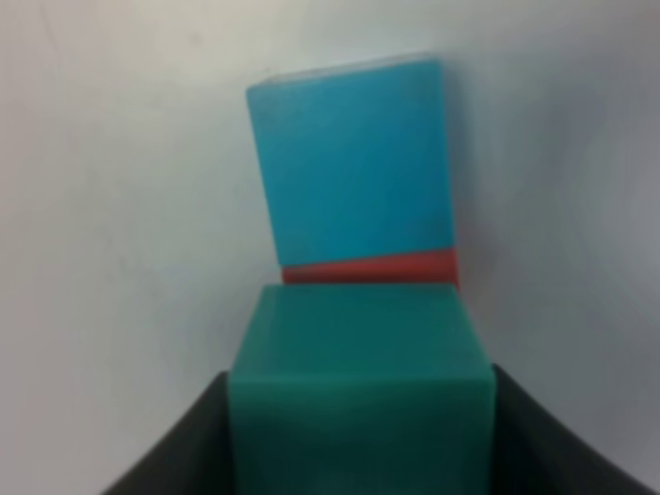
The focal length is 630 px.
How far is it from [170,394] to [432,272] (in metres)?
0.088

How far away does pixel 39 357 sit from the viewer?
181mm

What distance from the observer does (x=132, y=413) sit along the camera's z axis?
99 mm

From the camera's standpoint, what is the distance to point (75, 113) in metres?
0.160

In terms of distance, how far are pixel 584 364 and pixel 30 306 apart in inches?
6.23

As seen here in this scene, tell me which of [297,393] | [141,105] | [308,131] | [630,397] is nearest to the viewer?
[297,393]

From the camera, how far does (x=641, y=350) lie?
0.183 m

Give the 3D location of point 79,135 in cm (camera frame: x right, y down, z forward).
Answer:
(-6.4, -2.9, 16.1)

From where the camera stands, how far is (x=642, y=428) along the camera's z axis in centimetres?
9.1

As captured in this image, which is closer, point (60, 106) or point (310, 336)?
point (310, 336)

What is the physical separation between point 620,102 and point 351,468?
0.370 feet

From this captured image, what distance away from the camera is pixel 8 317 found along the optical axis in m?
0.177

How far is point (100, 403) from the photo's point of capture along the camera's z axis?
0.186 meters

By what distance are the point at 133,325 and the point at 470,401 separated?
0.340ft

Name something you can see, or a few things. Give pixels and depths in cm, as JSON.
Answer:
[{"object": "blue block", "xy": [351, 164], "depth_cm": 14.2}, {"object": "green block", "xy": [361, 383], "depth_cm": 11.3}, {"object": "red block", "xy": [371, 271], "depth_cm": 15.0}]

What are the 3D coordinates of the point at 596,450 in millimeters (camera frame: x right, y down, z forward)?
(40, 31, 97)

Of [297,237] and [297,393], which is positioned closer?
[297,393]

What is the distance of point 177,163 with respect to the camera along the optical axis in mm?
164
